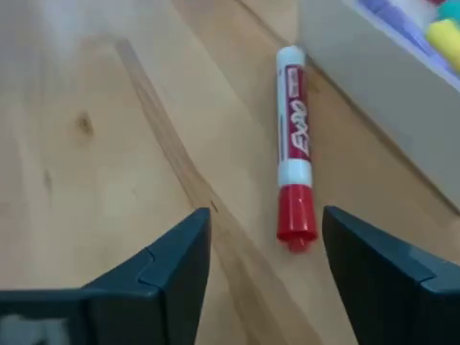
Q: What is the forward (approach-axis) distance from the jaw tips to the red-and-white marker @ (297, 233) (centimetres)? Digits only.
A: 2.2
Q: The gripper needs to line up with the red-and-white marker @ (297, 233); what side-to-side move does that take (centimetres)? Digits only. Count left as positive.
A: -1.3
